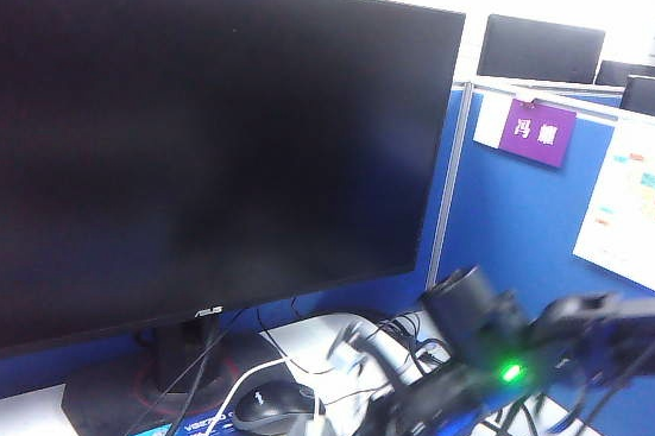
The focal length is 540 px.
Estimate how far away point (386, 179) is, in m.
0.678
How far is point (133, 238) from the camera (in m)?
0.521
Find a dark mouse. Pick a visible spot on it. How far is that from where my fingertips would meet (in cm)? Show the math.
Where the fingertips would meet: pixel (313, 421), depth ≈ 9.5 cm
Dark mouse: pixel (268, 411), depth ≈ 61.9 cm
Ahead = object depth - fingertip depth = 61.9 - 9.5 = 52.4 cm
Right of the fingertips ≈ -10.3 cm
Down from the fingertips ≈ 19.8 cm
Total distance = √(ahead² + right² + down²) = √(52.4² + (-10.3)² + 19.8²) = 57.0 cm
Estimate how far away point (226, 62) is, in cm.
50.5
